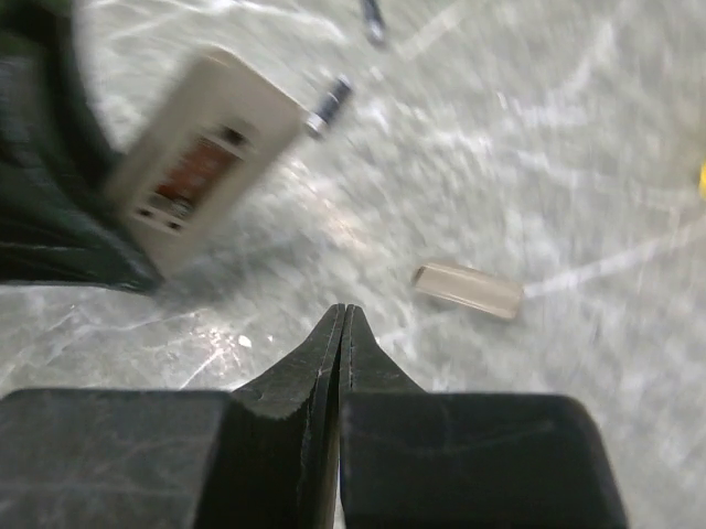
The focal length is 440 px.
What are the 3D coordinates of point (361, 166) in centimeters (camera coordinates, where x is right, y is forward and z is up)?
(0.0, 28.0, 6.1)

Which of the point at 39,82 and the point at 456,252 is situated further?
the point at 456,252

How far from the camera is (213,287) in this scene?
26.6 centimetres

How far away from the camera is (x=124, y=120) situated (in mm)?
288

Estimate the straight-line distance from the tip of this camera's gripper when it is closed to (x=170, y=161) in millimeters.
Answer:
94

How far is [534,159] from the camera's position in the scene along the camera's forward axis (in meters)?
0.28

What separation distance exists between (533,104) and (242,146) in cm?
21.1

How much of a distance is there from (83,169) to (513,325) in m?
0.24

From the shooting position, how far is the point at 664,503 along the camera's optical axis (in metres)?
0.24

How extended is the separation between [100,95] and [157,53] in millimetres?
48

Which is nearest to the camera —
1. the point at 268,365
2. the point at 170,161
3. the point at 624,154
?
the point at 170,161

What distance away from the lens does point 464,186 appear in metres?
0.28

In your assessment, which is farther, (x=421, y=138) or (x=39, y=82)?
(x=421, y=138)

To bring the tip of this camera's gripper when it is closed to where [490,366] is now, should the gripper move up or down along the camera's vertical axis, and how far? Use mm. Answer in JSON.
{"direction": "down", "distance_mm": 43}

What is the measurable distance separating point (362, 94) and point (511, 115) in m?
0.10

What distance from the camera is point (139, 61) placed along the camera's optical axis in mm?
297

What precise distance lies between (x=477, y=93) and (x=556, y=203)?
9.1 cm

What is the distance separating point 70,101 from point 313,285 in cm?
15.1

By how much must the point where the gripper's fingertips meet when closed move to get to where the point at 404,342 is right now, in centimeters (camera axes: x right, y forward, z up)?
(3.1, 10.9, -2.9)

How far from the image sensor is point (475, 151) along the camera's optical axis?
0.28 metres

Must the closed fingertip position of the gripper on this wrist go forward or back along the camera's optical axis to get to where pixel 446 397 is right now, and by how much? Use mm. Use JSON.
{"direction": "back", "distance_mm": 116}

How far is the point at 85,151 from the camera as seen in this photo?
182 millimetres

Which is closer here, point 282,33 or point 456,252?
point 456,252

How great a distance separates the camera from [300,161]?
0.28m

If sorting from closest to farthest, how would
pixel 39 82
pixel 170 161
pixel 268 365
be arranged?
pixel 39 82, pixel 170 161, pixel 268 365

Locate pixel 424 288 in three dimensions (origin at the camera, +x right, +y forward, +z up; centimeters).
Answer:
(3.8, 26.5, -1.6)

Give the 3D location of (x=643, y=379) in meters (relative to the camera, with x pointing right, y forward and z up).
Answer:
(0.167, 0.253, -0.069)
